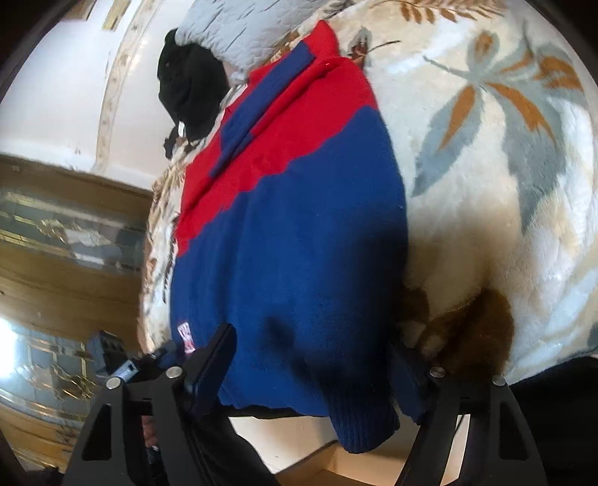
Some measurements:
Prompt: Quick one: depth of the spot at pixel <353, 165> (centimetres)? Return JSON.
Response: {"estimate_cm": 12.9}

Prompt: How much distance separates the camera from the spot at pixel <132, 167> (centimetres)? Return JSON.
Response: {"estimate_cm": 110.8}

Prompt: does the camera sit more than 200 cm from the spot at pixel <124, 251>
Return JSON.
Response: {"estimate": false}

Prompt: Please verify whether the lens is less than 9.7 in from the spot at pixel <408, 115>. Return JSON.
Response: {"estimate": true}

